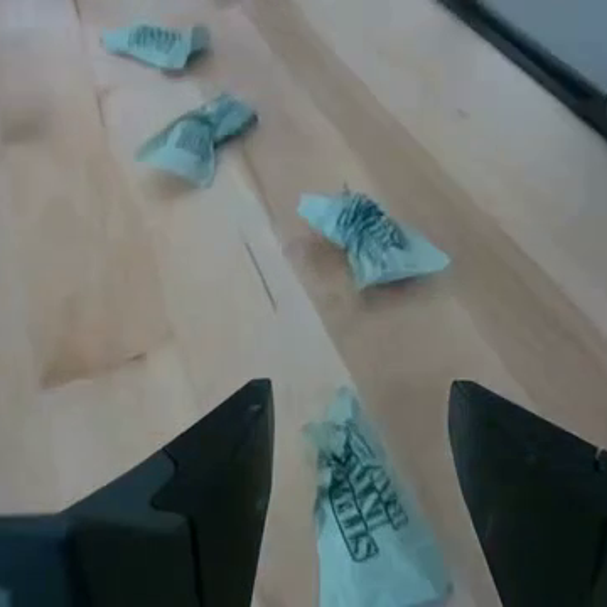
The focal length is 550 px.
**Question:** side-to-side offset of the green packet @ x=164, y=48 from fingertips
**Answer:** 0.085 m left.

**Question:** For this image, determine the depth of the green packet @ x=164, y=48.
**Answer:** Approx. 0.269 m.

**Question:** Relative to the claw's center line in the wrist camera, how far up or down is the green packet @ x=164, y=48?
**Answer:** 0.085 m up.

